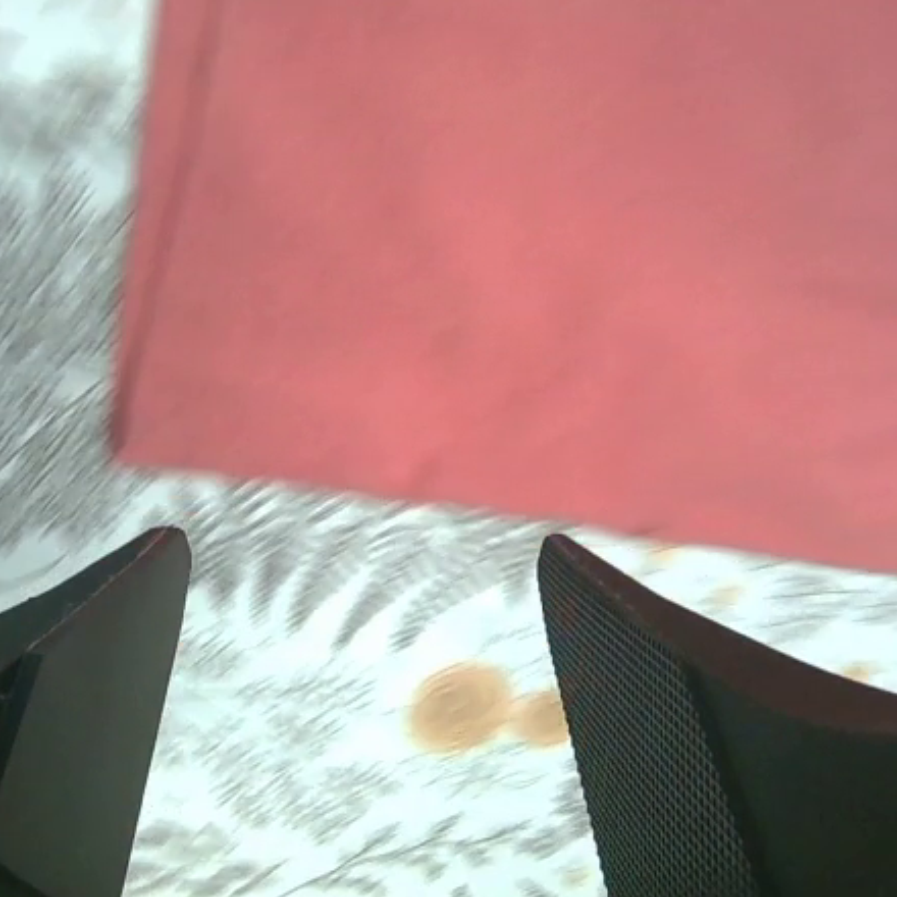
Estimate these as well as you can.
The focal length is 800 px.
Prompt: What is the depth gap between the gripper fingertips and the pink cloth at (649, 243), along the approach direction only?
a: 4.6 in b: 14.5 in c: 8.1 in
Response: a

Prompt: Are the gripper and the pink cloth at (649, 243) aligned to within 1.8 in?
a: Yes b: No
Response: b

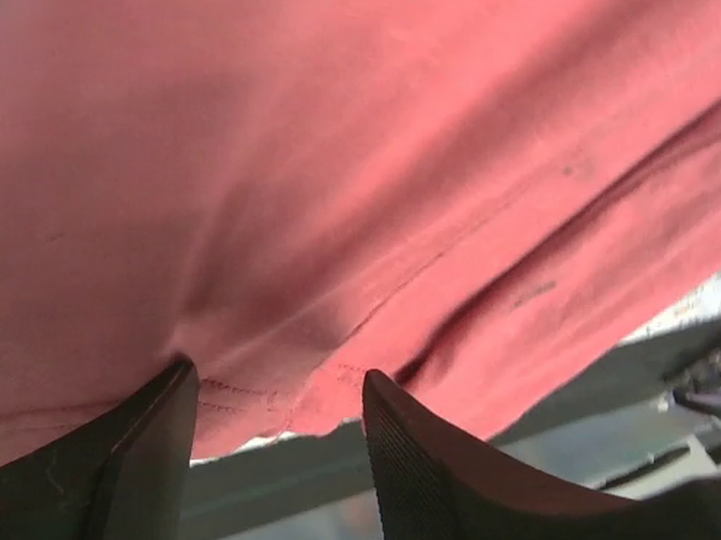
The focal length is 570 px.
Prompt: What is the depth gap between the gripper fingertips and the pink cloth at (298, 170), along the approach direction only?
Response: 0.3 in.

